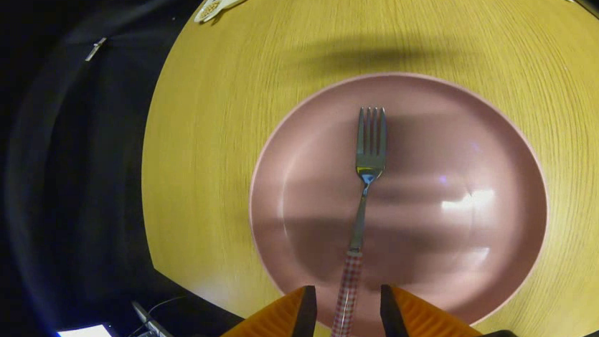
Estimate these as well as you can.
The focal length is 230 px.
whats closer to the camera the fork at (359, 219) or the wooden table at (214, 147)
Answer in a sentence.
Of the wooden table at (214, 147) and the fork at (359, 219), the one nearer the lens is the fork.
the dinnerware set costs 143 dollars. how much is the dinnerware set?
143 dollars
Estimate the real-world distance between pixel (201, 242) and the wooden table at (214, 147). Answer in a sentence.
A string stretched from pixel (201, 242) to the wooden table at (214, 147) would measure 134 mm.
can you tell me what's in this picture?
a fork with a checkered handle lies on a round pink plate on a light wood table, with orange and black gripper fingers reaching in from the bottom.
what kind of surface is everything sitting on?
a light wooden table
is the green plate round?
it's round, but it's pink, not green
